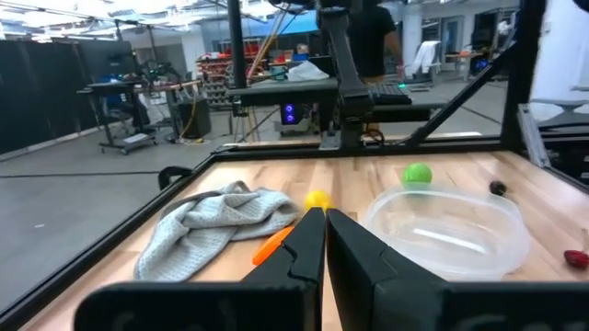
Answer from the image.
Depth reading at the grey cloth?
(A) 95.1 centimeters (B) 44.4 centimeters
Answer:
(B)
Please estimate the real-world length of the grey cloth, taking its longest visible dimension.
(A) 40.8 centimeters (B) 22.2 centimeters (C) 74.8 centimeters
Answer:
(B)
